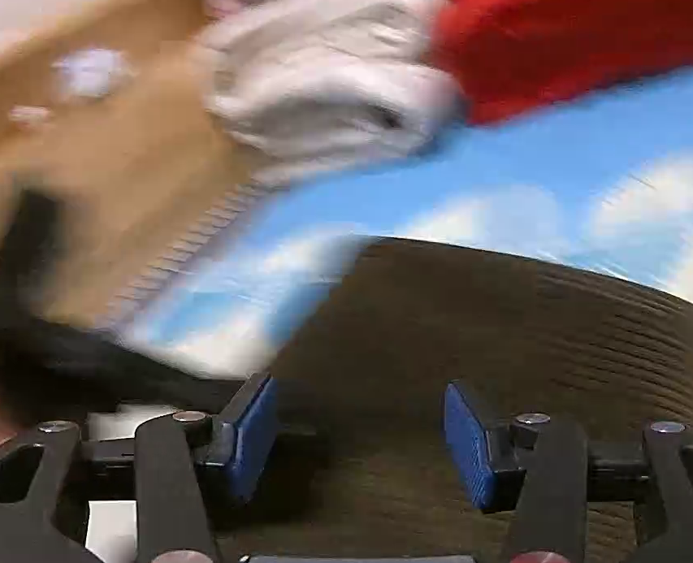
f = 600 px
Q: Tell me the distance between the camera and point 52,71. A rough figure will do.
A: 126 centimeters.
Q: Find a folded red garment and give the pixel.
A: 602,9
Q: From where this photo was taken, how far away is point 407,101? A rough figure will do.
A: 108 centimeters.
